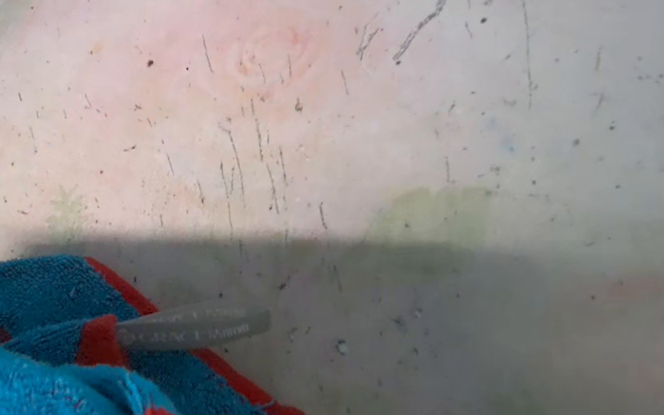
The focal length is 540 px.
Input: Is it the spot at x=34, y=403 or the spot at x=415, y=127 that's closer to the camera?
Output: spot at x=34, y=403
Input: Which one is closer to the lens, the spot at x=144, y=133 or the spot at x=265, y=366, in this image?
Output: spot at x=265, y=366
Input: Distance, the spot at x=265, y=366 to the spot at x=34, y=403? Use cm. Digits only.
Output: 9.4
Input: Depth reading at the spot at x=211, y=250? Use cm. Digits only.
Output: 20.6
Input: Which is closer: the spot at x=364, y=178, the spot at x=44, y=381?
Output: spot at x=44, y=381
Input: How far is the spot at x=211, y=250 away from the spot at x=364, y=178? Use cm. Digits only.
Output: 6.1
